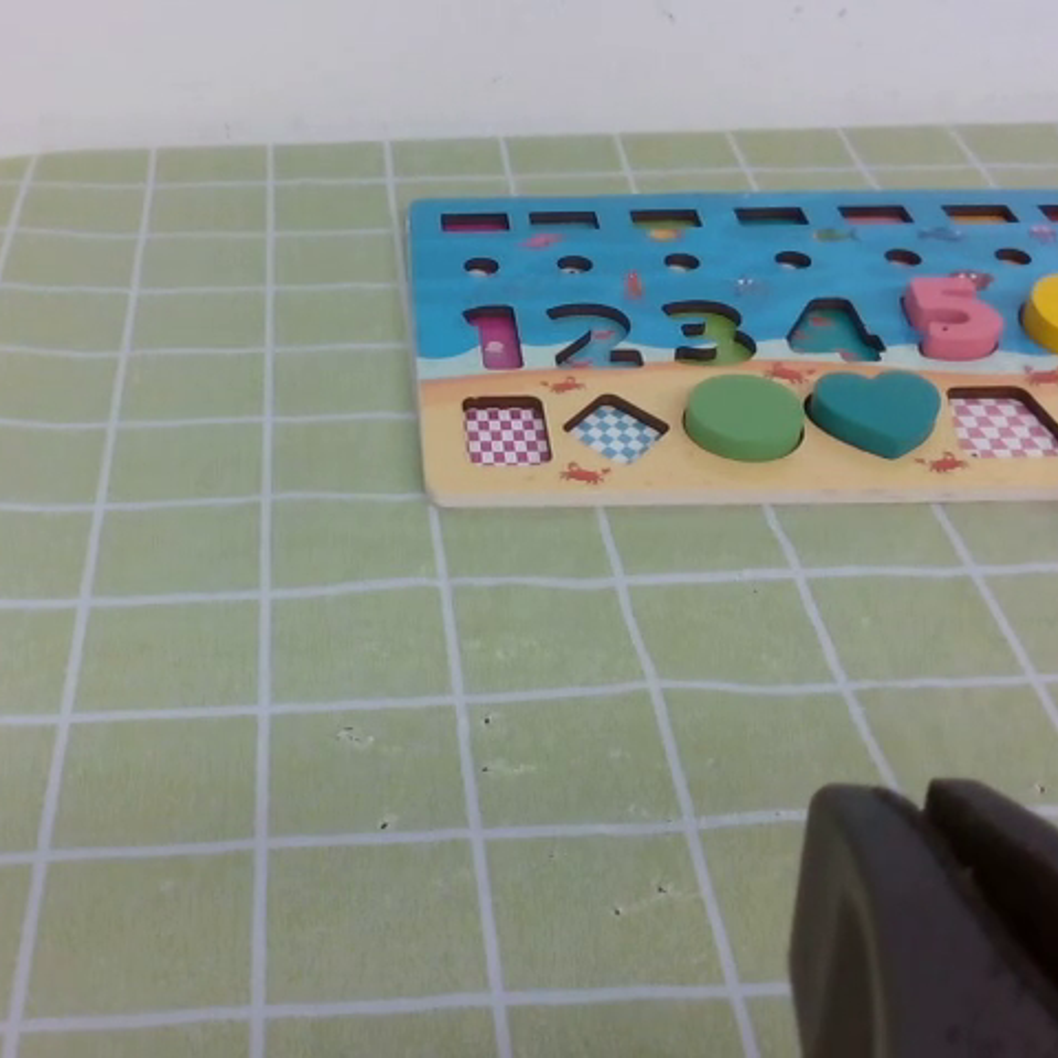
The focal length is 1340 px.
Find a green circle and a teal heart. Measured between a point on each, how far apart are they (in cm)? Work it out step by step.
Green circle: at (743, 415), depth ≈ 38.7 cm
Teal heart: at (878, 411), depth ≈ 38.8 cm
Offset in the image plane ≈ 3.9 cm
Depth offset = 38.8 - 38.7 = 0.1 cm
Straight-line distance = √(offset in the image plane² + depth offset²) = √(3.9² + 0.1²) = 3.9 cm
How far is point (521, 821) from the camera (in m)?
0.288
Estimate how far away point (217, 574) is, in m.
0.349
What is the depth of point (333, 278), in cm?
47.0
